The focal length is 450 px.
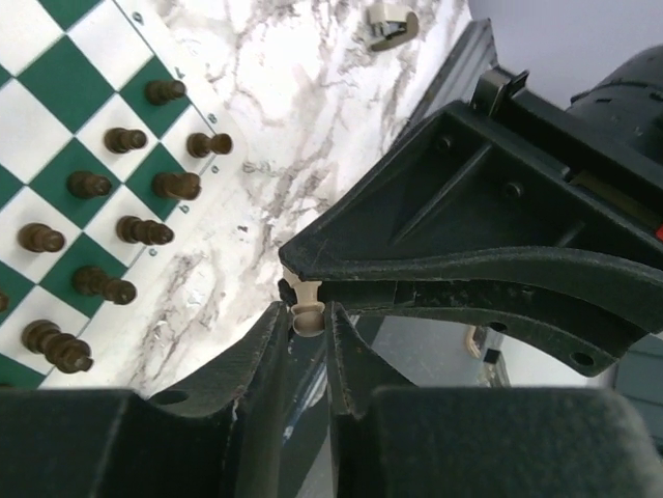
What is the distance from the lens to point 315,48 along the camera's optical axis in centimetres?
39.7

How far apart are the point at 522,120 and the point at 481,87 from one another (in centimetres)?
1.9

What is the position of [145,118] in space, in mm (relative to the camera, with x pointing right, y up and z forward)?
(-115, 81, 277)

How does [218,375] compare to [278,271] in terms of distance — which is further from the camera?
[278,271]

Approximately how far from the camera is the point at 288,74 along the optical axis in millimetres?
374

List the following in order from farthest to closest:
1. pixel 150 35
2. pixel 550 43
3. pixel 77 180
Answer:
pixel 550 43, pixel 150 35, pixel 77 180

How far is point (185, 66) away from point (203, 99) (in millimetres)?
23

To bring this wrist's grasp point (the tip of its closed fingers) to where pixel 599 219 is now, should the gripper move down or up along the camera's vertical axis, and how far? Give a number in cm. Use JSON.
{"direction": "up", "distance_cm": 3.0}

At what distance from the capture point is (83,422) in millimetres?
32

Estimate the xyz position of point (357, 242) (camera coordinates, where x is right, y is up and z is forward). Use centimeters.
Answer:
(0.9, 0.2, 14.7)

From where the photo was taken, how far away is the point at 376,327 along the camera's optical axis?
0.530 metres

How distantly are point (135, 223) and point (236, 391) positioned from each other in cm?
21.5

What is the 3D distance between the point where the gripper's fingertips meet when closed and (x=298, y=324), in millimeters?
5

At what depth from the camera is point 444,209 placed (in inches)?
6.06

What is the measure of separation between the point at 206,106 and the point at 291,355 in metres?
0.229

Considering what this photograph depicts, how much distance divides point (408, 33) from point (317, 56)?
12.9 centimetres

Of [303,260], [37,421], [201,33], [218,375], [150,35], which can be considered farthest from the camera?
[201,33]

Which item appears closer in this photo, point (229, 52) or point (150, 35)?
point (150, 35)

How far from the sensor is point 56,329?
0.772 ft

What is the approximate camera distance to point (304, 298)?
15.2 centimetres

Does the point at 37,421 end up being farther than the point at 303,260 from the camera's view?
No

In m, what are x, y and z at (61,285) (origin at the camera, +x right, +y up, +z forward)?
(-0.151, -0.021, 0.248)

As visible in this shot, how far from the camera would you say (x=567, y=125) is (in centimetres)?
14.9

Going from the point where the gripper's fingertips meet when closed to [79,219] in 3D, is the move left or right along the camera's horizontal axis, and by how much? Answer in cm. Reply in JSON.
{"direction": "left", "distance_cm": 13.4}

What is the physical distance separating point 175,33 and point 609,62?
649mm

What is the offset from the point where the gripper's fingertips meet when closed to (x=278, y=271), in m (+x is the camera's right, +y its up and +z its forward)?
(-0.038, 0.001, 0.241)

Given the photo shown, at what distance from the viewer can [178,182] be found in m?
0.275
